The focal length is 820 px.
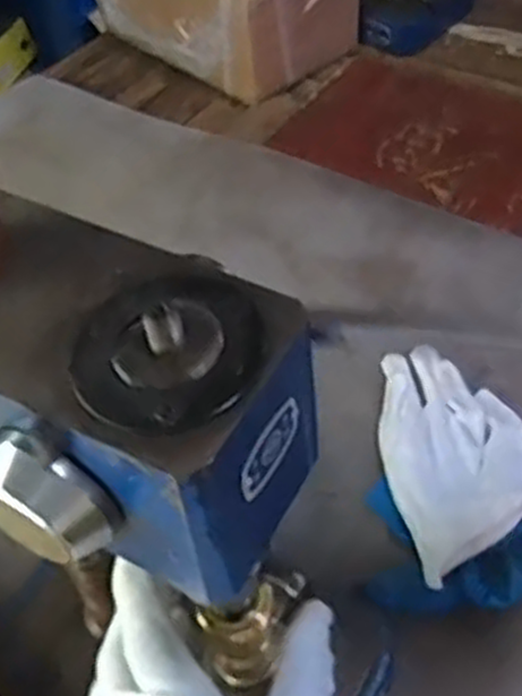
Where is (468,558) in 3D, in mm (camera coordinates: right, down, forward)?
(123, 121, 499)

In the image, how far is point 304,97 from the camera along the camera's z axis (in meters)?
0.88

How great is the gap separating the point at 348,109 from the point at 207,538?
24.59 inches

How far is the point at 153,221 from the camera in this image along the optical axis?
2.455 ft

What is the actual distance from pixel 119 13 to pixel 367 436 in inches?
24.74

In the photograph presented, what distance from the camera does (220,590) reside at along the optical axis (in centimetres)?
27.7

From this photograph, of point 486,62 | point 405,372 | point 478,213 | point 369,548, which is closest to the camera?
point 369,548

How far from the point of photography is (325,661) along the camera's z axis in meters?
0.36

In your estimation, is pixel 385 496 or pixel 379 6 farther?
pixel 379 6

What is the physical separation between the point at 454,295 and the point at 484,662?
271 millimetres

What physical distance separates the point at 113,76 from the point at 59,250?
0.71 meters

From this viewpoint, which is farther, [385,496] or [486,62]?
[486,62]

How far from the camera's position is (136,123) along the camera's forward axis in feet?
2.72

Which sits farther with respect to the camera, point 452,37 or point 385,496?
point 452,37

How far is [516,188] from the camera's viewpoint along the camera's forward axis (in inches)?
28.73

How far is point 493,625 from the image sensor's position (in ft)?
1.66

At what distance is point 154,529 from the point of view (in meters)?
0.27

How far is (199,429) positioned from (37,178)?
2.004 feet

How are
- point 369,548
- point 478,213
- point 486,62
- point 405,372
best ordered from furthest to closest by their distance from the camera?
point 486,62
point 478,213
point 405,372
point 369,548

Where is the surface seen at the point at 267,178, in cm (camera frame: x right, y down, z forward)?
(0.6, -15.8, 75.3)

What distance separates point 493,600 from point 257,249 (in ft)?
1.19

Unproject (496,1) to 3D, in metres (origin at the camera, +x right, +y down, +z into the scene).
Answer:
(0.295, -0.434, 0.963)

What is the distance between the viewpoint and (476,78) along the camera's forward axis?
2.872 ft
